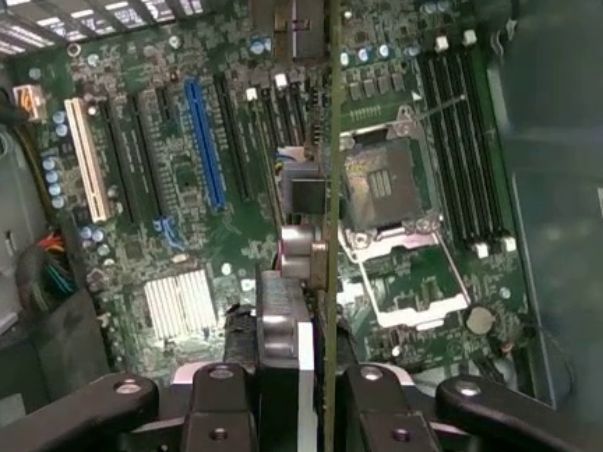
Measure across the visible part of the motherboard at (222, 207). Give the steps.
Real span ≈ 31.1 cm
Opposite edges: (71, 250), (494, 130)
Span in the image = √((494 − 71)² + (250 − 130)²) = 440 px
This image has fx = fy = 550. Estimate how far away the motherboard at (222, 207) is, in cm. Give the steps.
Depth = focal length × real span / span in the image = 550 × 31.1 / 440 = 38.9 cm
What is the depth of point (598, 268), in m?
0.303
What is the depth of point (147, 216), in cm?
39.1
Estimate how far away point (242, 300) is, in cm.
39.5
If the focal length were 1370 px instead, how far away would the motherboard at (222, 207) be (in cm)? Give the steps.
Depth = focal length × real span / span in the image = 1370 × 31.1 / 440 = 96.8 cm
